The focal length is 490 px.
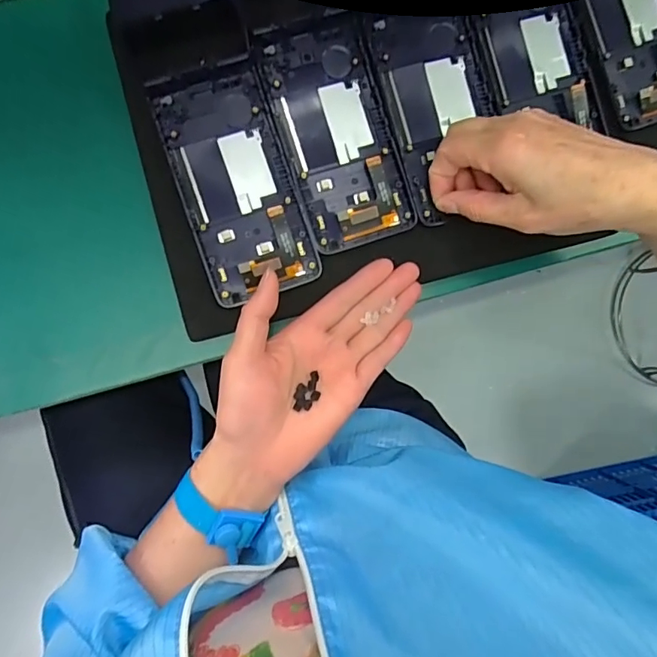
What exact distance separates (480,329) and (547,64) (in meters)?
0.726

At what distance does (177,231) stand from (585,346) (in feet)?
3.335

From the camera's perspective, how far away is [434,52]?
0.364m

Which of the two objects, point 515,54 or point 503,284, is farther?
point 503,284

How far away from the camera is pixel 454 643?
0.782ft

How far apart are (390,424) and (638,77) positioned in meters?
0.361

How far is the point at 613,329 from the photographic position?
3.594 feet

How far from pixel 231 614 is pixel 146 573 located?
0.245 feet

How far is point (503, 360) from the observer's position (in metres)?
1.076

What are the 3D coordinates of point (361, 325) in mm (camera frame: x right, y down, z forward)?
(24, -2, 357)

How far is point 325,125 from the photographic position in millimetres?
361

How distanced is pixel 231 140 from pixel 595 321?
99.6 cm

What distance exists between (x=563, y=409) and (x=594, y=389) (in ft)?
0.272

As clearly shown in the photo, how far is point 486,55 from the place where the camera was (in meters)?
0.367

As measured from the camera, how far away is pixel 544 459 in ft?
3.694

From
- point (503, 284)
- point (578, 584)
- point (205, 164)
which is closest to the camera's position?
point (578, 584)

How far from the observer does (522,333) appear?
1.074 m

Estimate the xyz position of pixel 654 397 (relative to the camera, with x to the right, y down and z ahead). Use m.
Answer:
(0.727, 0.153, 1.092)

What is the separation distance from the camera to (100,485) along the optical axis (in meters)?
0.547

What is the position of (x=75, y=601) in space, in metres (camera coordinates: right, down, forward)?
(-0.164, 0.177, 0.317)

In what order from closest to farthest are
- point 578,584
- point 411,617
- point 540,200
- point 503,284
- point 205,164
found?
point 578,584, point 411,617, point 540,200, point 205,164, point 503,284

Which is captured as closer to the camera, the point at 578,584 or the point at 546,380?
the point at 578,584

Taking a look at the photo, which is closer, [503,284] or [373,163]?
[373,163]
